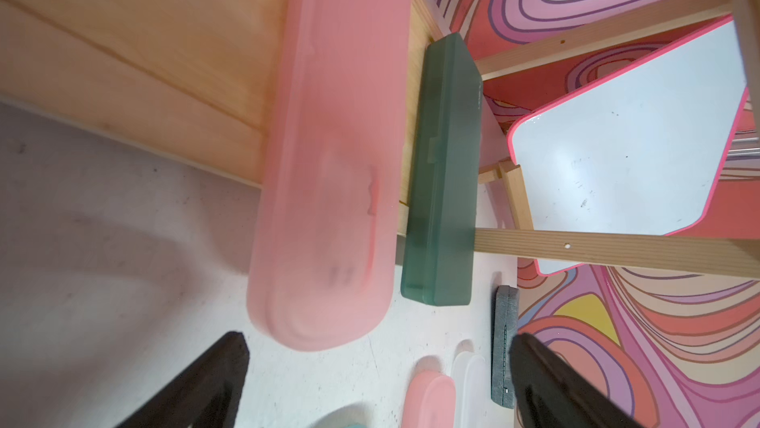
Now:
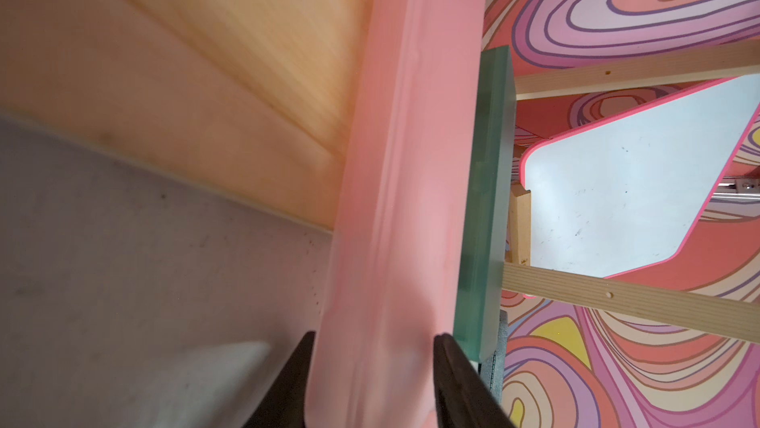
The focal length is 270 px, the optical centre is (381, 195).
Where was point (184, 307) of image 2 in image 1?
[173, 240]
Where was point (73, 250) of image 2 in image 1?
[101, 197]
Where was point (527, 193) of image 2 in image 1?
[517, 167]
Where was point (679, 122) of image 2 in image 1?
[669, 78]
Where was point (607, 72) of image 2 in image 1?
[563, 40]
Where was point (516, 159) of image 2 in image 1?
[502, 135]
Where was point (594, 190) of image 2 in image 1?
[591, 158]
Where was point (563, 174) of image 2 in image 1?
[554, 145]
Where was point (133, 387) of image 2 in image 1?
[143, 285]
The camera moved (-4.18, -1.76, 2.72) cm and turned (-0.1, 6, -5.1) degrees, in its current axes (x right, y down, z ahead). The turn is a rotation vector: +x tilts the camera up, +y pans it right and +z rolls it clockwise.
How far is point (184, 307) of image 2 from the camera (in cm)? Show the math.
Same point in image 1: (173, 240)
Lens distortion: small, but non-square pixels can throw off triangulation
Depth ≈ 6.6 cm
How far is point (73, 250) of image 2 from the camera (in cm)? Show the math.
Same point in image 1: (101, 197)
Lens distortion: small
With the camera's turn undone = (101, 197) rotated by (0.1, -6, 5.1) degrees = (36, 167)
Shift in y = 167 − 250 = -83 px
Pixels from centre = 167 − 195 = -28 px
Depth = (focal length × move down − pixels from centre × move ahead) ÷ shift = (270 × (-1.76) − (-28) × 2.72) ÷ (-83) = (-475.2 − (-76.16)) ÷ (-83) = -399.04 ÷ (-83) = 4.8 cm
